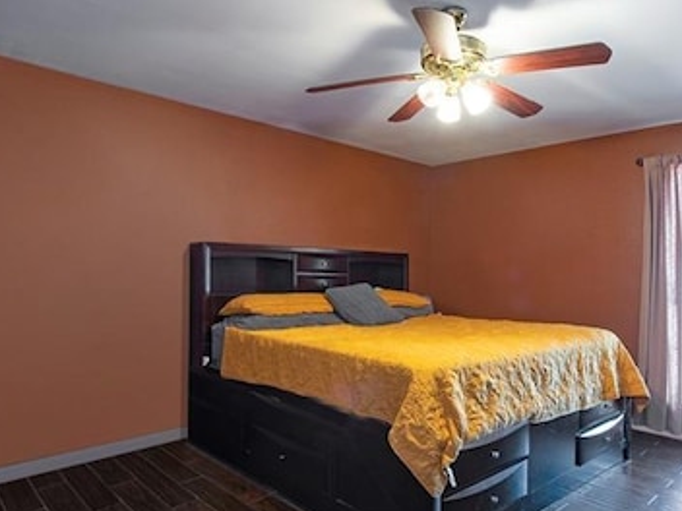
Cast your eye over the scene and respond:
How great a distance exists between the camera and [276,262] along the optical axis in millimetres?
4274

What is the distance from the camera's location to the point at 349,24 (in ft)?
7.84

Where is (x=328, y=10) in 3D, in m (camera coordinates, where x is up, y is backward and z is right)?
(1.14, -2.29, -0.04)

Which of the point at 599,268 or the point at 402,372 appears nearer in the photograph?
the point at 402,372

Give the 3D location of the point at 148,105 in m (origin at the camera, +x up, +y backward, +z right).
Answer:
(1.06, -3.67, -1.31)

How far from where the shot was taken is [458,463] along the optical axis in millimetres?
2111

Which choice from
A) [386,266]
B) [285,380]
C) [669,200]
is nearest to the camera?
[285,380]

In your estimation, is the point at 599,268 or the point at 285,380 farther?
the point at 599,268

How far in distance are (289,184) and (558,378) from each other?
277cm

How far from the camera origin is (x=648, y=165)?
11.9 feet

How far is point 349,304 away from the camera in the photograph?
3873 millimetres

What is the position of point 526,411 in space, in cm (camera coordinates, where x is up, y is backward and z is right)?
(-79, -235, 95)

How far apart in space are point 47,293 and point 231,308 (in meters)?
1.09

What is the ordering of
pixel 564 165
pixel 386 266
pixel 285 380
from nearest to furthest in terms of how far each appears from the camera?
pixel 285 380 → pixel 564 165 → pixel 386 266

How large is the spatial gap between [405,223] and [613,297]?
7.50 feet

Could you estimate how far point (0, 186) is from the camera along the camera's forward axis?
125 inches

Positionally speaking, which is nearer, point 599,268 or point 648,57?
point 648,57

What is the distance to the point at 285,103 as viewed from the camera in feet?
12.1

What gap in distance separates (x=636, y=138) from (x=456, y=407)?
3086 millimetres

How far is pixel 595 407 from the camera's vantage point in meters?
2.84

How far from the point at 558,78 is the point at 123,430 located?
3685 millimetres

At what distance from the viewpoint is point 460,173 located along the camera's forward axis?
5.24m

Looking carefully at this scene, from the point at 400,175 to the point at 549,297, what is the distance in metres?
2.05
